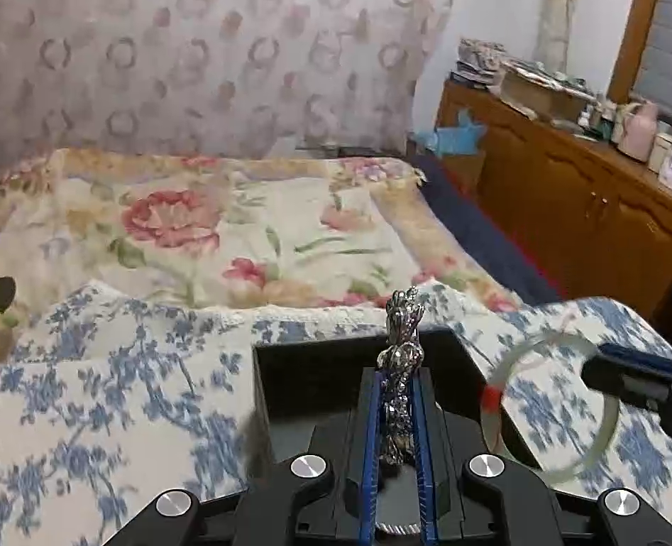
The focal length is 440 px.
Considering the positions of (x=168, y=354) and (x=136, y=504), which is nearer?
(x=136, y=504)

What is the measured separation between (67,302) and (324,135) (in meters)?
1.68

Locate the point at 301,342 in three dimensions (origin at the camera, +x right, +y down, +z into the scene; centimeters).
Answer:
(-2.0, 4.0, 24.8)

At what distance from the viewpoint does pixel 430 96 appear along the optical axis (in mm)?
2142

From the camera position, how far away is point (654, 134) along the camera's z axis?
1269 mm

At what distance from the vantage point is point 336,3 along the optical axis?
1.72 m

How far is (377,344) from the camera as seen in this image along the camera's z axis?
261 mm

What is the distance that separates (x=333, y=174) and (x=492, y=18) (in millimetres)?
1479

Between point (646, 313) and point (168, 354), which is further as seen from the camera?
point (646, 313)

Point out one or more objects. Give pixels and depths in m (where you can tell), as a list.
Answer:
- blue-flowered white bedspread (64,429): 0.229 m
- silver chain (399,393)

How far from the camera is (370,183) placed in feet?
4.26

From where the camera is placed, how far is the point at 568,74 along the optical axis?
5.826 ft

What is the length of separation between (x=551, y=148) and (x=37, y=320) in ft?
5.58

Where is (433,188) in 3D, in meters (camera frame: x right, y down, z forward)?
(0.300, -0.265, 1.325)

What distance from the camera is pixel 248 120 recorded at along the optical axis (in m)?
1.94

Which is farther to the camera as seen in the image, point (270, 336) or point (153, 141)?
point (153, 141)

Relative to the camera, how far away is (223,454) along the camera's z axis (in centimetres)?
24.0

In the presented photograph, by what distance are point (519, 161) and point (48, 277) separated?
5.580ft
